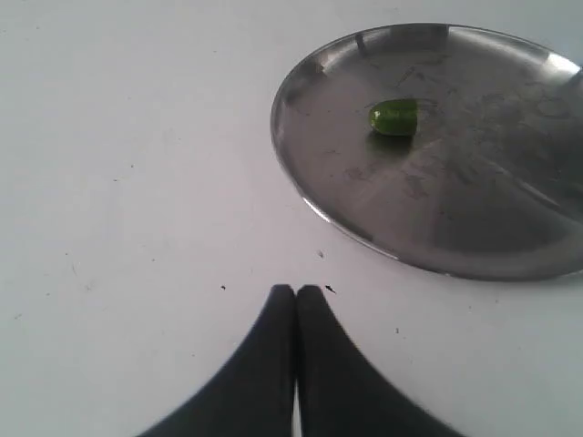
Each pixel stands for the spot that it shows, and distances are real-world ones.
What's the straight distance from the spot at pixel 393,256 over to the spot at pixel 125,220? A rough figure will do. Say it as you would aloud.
Sixteen centimetres
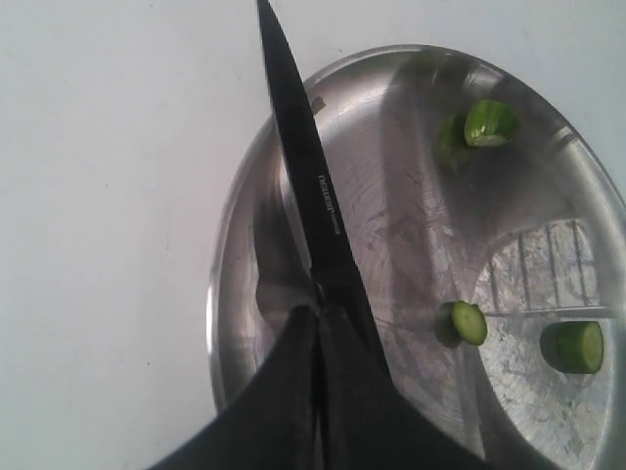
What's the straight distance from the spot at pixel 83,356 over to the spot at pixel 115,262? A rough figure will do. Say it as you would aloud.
Three centimetres
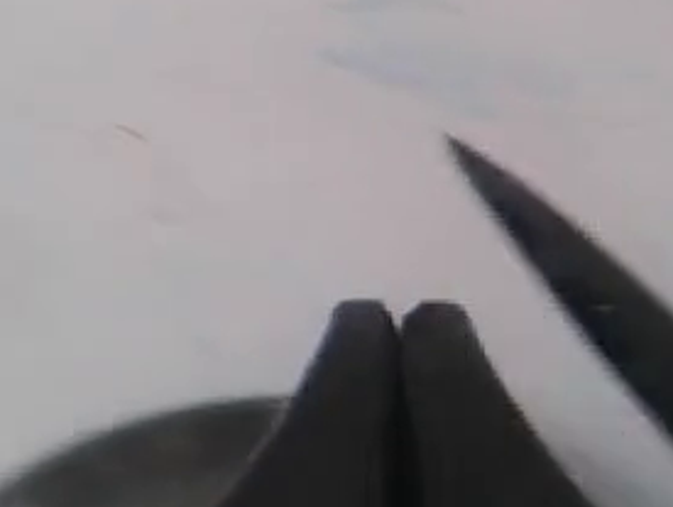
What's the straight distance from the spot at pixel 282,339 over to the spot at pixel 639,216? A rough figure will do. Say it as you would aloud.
Fifteen centimetres
